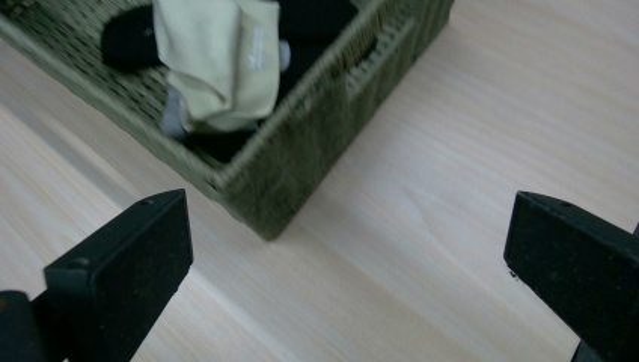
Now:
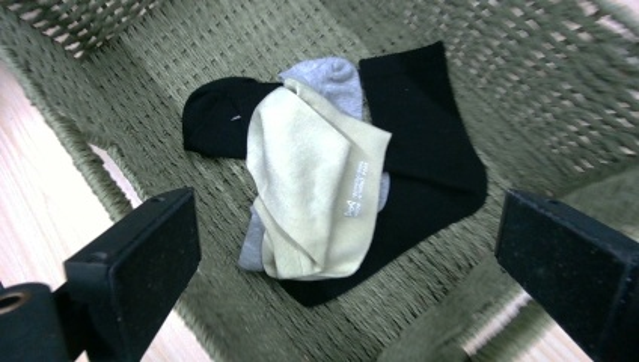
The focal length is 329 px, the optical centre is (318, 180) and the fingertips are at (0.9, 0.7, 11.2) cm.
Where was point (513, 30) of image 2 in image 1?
out of view
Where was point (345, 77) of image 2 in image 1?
out of view
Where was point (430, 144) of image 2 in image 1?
[318, 12]
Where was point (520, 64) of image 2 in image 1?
out of view
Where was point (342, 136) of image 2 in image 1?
[232, 1]
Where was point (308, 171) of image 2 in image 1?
[203, 26]
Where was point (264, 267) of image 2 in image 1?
[183, 127]
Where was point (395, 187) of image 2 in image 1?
[295, 53]
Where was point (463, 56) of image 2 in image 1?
out of view
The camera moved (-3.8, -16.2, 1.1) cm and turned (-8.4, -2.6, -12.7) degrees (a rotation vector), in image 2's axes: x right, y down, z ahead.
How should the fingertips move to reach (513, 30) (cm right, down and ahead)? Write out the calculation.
In image 1: out of view, so can't triangulate
Depth ≈ 21.3 cm
Right of the camera = (x − centre x) × depth ÷ focal length = (513 − 318) × 21.3 ÷ 329 = 12.6 cm
Down from the camera = (y − centre y) × depth ÷ focal length = (30 − 180) × 21.3 ÷ 329 = -9.7 cm
Offset = (right, down, depth) − fingertips = (12.6, -9.7, 21.3) − (0.9, 0.7, 11.2) = (11.7, -10.4, 10.1) cm
Would the fingertips close on that exact spot? no
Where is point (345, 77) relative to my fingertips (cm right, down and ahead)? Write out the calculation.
In image 1: out of view, so can't triangulate
Depth ≈ 27.6 cm
Right of the camera = (x − centre x) × depth ÷ focal length = (345 − 318) × 27.6 ÷ 329 = 2.3 cm
Down from the camera = (y − centre y) × depth ÷ focal length = (77 − 180) × 27.6 ÷ 329 = -8.6 cm
Offset = (right, down, depth) − fingertips = (2.3, -8.6, 27.6) − (0.9, 0.7, 11.2) = (1.4, -9.3, 16.4) cm
Would the fingertips close on that exact spot? no
